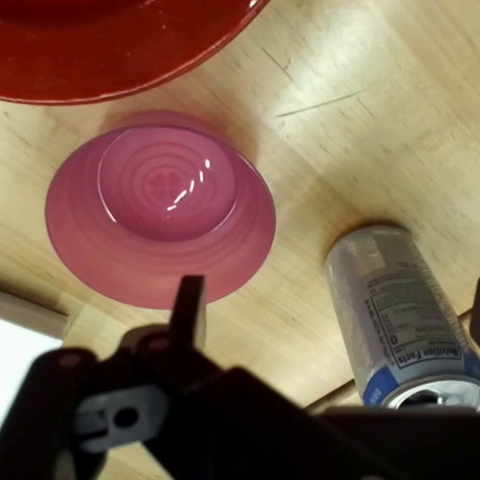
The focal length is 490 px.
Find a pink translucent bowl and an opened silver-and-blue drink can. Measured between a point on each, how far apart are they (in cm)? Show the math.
Pink translucent bowl: at (163, 200), depth ≈ 29.8 cm
Opened silver-and-blue drink can: at (403, 314), depth ≈ 25.6 cm
Gap in the image plane ≈ 14.8 cm
Depth gap = 29.8 − 25.6 = 4.2 cm
Distance = √(gap in the image plane² + depth gap²) = √(14.8² + 4.2²) = 15.4 cm
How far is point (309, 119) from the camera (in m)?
0.28
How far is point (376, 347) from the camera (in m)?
0.25
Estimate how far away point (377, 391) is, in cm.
23.9
